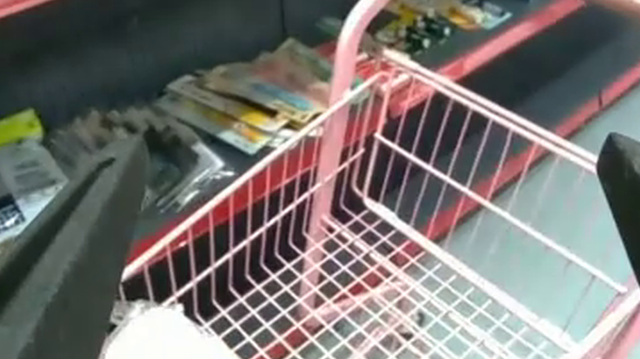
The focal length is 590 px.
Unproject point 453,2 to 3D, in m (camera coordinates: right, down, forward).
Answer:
(0.284, -0.380, 1.261)

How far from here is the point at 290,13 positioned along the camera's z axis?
1187mm

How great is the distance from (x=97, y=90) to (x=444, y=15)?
0.703 metres

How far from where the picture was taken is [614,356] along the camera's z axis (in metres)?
0.506

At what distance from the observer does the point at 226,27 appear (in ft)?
3.650

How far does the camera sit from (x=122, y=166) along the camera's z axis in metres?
0.112

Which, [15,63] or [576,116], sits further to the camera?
[576,116]

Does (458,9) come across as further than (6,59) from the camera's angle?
Yes

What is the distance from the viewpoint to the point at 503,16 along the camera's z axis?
3.992 ft

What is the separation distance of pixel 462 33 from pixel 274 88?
41.0cm

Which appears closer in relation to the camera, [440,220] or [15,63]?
[15,63]

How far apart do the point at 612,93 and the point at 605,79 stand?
53 millimetres

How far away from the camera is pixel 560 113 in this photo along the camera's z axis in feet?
4.940

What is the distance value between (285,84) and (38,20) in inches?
16.08

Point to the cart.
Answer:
(472,299)

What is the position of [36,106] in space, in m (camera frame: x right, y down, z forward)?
(-0.462, -0.119, 0.958)

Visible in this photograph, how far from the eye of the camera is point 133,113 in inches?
39.74

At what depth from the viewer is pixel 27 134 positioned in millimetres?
911
